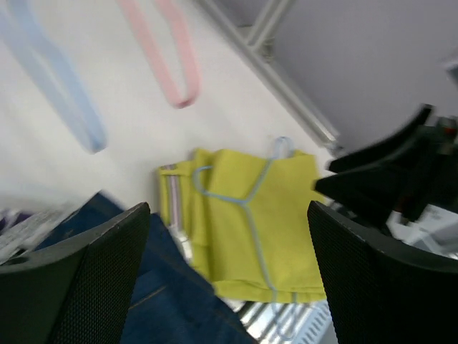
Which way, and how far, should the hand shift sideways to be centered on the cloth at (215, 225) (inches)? left: 0.9 in
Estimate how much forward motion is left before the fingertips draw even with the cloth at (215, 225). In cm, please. 13.3 cm
